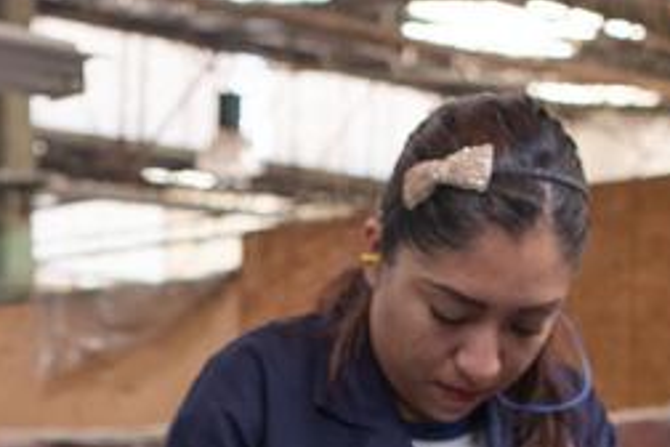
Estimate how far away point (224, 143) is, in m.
7.63
